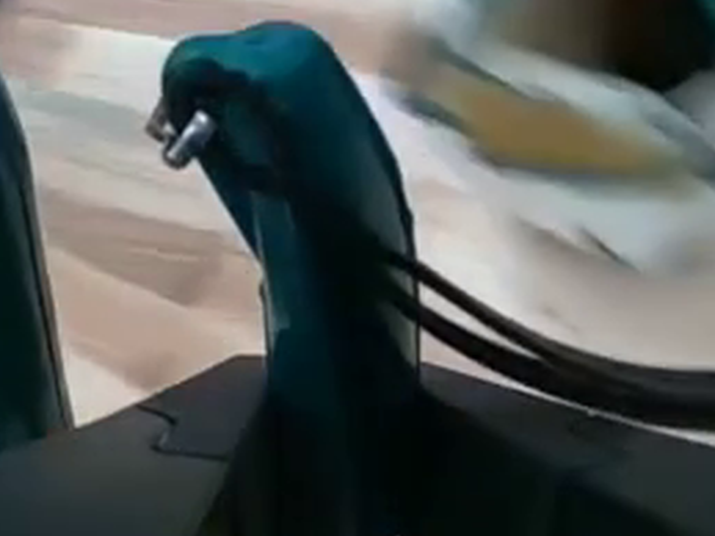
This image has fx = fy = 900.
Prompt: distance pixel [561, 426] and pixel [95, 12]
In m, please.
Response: 0.495m

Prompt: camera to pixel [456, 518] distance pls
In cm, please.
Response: 8.1cm

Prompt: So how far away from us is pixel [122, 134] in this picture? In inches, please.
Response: 18.3in

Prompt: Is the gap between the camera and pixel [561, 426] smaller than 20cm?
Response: Yes

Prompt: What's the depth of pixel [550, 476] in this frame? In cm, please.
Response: 6.4cm

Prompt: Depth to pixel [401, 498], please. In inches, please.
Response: 3.6in

